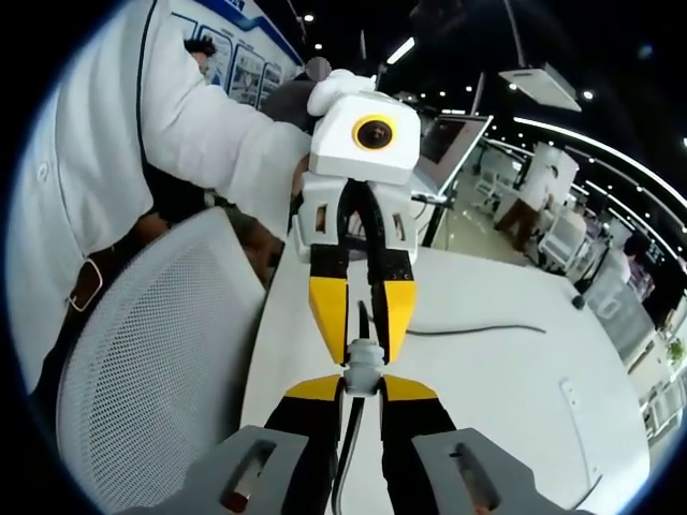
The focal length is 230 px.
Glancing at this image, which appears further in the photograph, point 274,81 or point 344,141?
point 274,81

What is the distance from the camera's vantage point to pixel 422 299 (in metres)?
0.422

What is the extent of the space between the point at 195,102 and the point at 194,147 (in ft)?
0.210

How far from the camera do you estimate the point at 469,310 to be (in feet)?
1.386

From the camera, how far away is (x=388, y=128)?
12.3 cm

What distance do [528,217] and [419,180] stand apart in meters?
3.115

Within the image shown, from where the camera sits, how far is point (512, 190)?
305.4 cm

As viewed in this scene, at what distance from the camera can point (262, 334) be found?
295 millimetres

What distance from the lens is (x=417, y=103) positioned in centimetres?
391.7

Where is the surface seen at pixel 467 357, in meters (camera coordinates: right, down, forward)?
(0.191, 0.151, 0.325)

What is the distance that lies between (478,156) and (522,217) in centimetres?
235.9

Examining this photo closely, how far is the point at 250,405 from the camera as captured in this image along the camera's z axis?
210 millimetres

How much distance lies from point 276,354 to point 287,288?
0.430 ft

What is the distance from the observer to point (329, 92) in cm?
12.2

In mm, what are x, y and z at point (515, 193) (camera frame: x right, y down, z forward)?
(2619, -1191, 2845)

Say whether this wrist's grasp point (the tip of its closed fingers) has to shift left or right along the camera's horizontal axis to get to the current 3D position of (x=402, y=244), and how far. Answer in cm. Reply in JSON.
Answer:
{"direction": "right", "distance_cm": 2.8}

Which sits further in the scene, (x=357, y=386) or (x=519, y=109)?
(x=519, y=109)

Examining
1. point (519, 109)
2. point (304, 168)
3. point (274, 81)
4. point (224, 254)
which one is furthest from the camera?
point (519, 109)

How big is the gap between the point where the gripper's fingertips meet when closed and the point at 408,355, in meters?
0.217

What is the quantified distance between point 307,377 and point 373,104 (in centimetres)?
28.8

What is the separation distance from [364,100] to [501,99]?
5.558m

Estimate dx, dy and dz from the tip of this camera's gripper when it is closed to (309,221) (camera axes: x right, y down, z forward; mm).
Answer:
(-31, -91, 15)

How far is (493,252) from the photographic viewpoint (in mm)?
2492

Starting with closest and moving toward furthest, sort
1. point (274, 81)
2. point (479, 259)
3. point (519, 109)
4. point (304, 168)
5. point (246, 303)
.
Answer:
point (304, 168) < point (246, 303) < point (479, 259) < point (274, 81) < point (519, 109)

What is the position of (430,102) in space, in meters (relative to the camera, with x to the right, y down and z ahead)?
(1.724, -3.654, 3.852)

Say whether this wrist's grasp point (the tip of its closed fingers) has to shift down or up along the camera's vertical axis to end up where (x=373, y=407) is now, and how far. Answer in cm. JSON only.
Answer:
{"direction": "down", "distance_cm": 10.9}

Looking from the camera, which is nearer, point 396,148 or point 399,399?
point 399,399
